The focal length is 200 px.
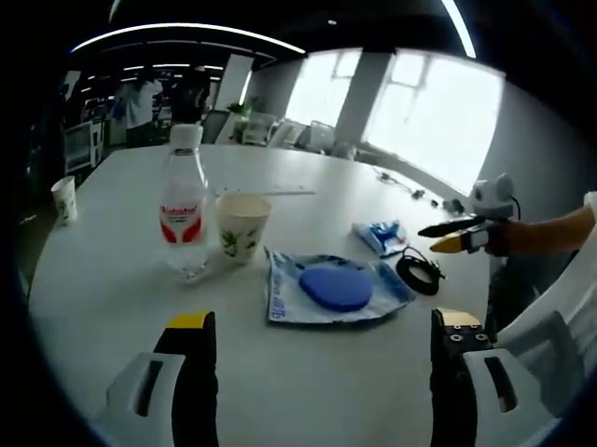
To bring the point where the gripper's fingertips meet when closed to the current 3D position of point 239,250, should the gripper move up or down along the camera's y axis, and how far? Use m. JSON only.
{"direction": "up", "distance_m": 0.024}

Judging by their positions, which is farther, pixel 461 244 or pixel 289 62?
pixel 289 62

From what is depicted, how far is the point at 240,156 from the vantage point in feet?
2.359

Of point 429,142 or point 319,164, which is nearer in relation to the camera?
point 319,164

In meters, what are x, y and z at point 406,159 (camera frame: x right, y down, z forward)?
(1.171, -0.923, 2.305)

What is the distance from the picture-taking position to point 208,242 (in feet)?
0.886

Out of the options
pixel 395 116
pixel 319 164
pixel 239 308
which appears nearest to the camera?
pixel 239 308

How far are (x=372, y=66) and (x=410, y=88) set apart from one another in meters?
0.821

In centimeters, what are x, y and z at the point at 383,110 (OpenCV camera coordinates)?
(96.4, -173.0, 237.1)

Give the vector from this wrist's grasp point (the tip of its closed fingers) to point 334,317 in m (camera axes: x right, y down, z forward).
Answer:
(0.023, 0.054, 0.095)

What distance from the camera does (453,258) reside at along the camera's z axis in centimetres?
49.7

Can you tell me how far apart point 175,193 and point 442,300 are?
44.0 cm

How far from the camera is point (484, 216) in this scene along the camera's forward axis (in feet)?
0.850

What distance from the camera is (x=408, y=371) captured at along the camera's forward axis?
175mm

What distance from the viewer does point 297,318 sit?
0.207 m

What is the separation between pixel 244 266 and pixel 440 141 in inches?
101.63

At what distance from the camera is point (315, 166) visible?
0.916 meters

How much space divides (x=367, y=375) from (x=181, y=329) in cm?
18.9

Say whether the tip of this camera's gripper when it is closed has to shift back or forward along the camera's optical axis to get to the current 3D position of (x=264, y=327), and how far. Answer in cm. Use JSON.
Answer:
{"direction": "forward", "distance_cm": 6.5}

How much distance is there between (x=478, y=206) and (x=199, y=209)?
1.351 ft

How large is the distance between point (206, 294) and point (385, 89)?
3.183 meters

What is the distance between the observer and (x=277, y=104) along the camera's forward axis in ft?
13.499

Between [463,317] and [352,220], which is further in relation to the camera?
[352,220]

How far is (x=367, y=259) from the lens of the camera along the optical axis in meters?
0.360

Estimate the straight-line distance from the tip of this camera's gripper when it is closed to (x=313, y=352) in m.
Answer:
0.097

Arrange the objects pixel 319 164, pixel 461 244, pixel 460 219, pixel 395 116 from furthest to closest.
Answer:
pixel 395 116 → pixel 319 164 → pixel 460 219 → pixel 461 244

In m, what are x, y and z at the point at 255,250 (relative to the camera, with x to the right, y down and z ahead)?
(-0.086, 0.029, 0.263)
